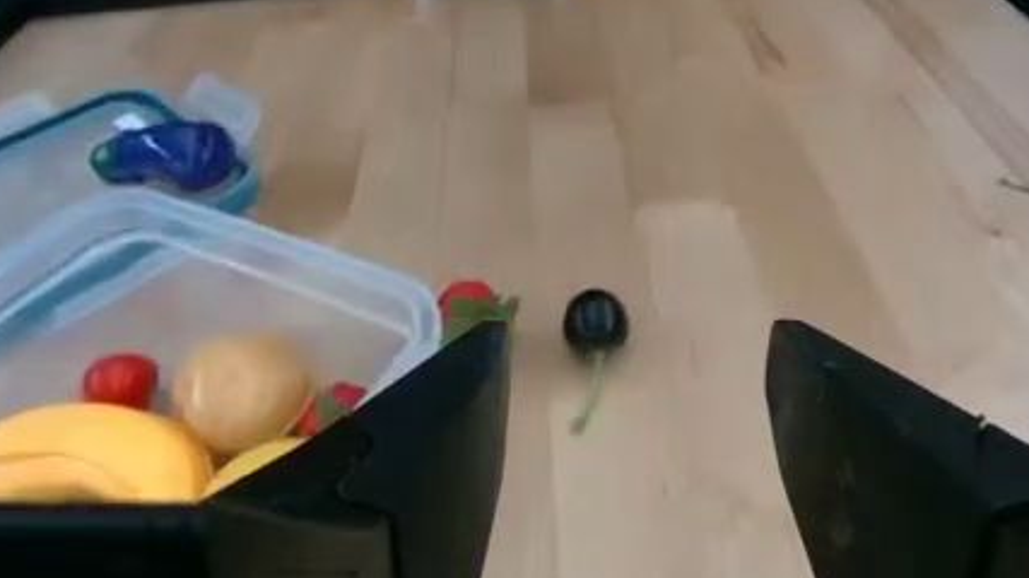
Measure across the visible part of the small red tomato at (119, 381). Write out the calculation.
True span ≈ 2.6 cm
Endpoints: (83, 381), (157, 381)
Span in pixels = 157 - 83 = 74 px
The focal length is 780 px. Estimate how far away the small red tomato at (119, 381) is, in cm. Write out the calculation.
Depth = focal length × true span / span in pixels = 780 × 2.6 / 74 = 27.4 cm
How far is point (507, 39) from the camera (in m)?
0.524
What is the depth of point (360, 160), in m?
0.424
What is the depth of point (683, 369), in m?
0.301
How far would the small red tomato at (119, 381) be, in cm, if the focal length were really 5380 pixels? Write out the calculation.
Depth = focal length × true span / span in pixels = 5380 × 2.6 / 74 = 189.0 cm
